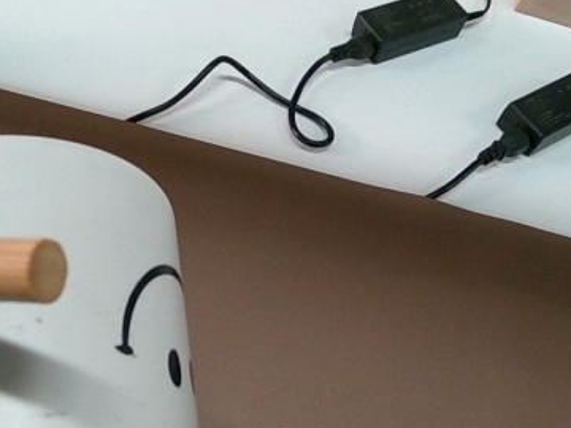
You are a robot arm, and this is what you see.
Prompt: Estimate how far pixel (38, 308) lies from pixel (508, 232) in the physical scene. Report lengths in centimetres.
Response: ~46.5 cm

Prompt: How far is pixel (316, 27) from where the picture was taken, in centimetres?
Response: Maybe 62.5 cm.

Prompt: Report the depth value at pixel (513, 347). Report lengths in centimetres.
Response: Roughly 46.6 cm from the viewpoint.

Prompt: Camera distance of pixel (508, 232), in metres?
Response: About 0.521 m from the camera.

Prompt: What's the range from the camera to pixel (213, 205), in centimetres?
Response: I'd say 48.9 cm.

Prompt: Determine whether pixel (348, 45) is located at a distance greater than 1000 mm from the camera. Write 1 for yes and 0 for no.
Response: 0

